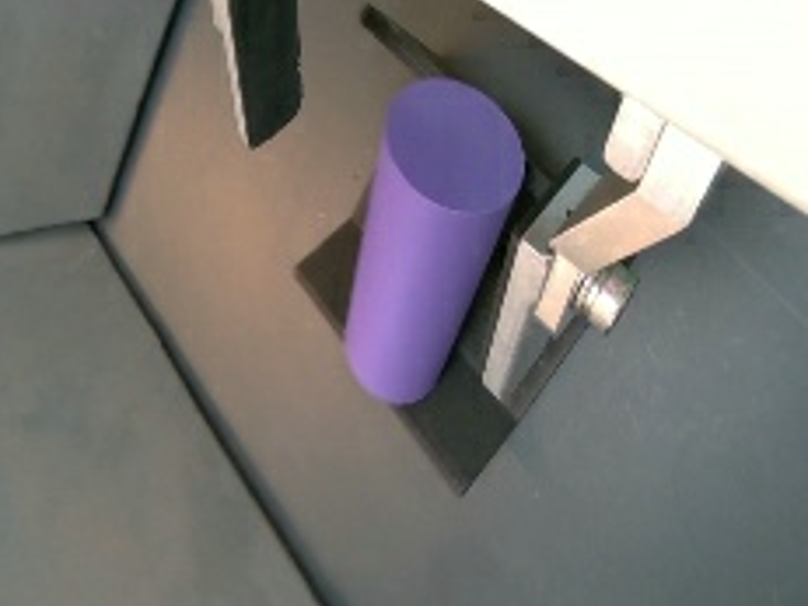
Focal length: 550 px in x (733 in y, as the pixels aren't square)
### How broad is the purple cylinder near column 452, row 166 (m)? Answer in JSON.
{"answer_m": 0.05}

